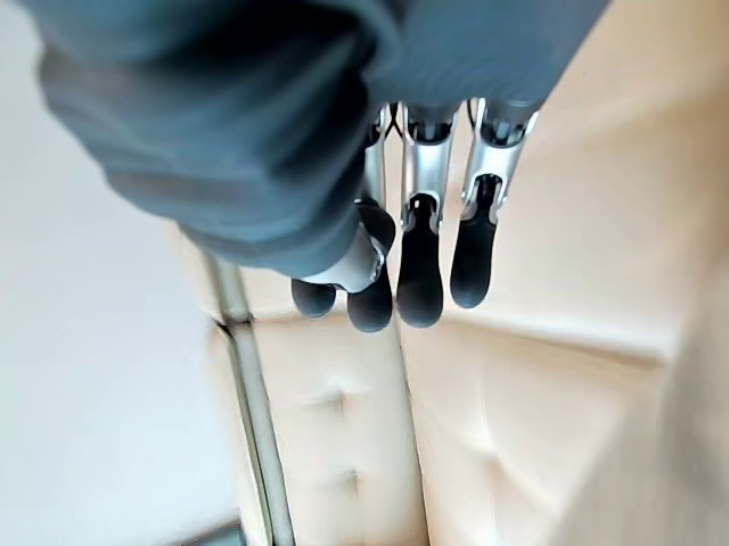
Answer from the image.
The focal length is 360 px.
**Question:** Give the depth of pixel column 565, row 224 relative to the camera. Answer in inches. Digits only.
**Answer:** 14.3

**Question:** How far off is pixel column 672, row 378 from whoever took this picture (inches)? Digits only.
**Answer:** 12.4

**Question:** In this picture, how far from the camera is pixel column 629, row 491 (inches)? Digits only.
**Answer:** 13.9

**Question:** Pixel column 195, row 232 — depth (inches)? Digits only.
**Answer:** 2.7

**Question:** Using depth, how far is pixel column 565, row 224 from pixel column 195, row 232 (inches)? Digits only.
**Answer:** 15.3

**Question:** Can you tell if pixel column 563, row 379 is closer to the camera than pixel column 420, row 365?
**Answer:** Yes

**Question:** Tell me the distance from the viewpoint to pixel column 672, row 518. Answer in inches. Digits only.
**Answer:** 12.7

